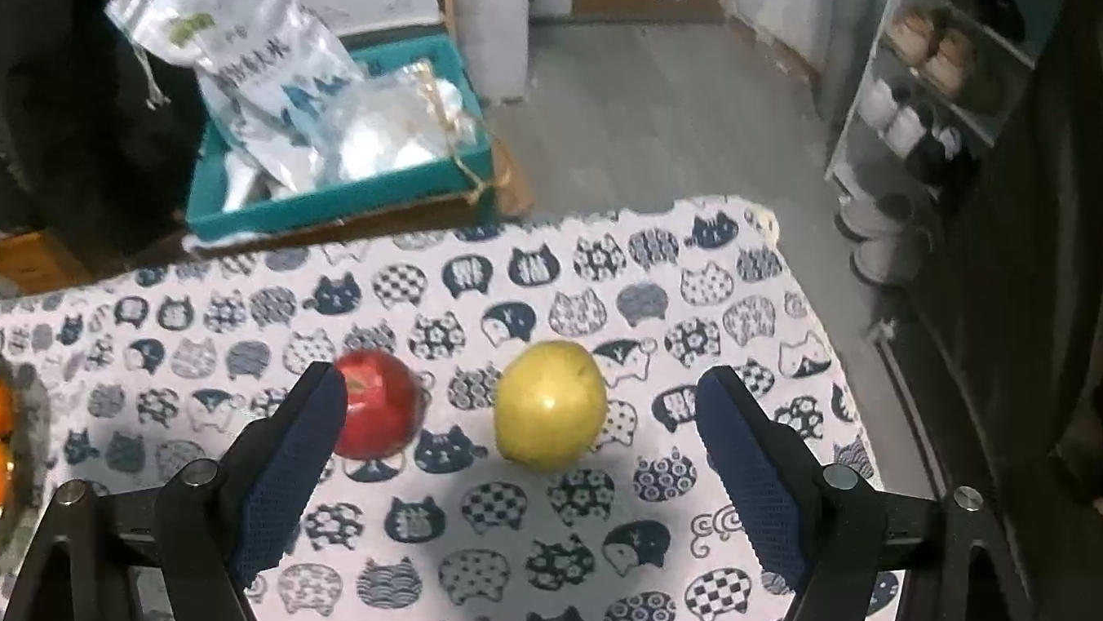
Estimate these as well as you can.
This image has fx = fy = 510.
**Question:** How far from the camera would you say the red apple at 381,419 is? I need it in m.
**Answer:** 0.277 metres

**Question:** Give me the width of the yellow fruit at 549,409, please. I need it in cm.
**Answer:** 6.5 centimetres

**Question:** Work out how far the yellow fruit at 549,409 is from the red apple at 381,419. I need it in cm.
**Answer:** 9.9 centimetres

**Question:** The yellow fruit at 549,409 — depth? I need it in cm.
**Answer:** 27.0 centimetres

